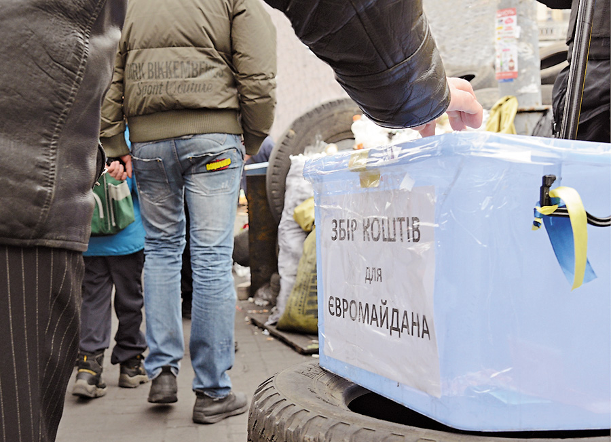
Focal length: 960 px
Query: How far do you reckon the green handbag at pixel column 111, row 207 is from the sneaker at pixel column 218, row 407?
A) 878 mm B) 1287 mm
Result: A
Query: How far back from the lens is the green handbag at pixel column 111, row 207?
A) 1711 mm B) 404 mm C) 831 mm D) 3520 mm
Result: D
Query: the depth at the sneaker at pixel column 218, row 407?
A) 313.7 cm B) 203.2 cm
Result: A
